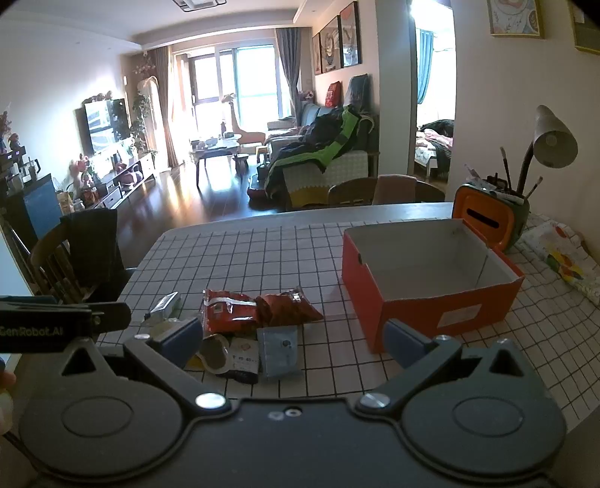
**The spot at pixel x=314, y=350 — depth in cm?**
41

**The spot at pixel x=404, y=219 or the spot at pixel x=269, y=255: which one is farther away from the camera?**
spot at pixel x=404, y=219

**Depth estimate for the spot at pixel x=508, y=197, please. Use cm.**
52

**Is the separation between the spot at pixel x=318, y=190 and the camera under 100cm?**
no

**dist the spot at pixel x=318, y=190 to the spot at pixel x=508, y=197 in cm?**
174

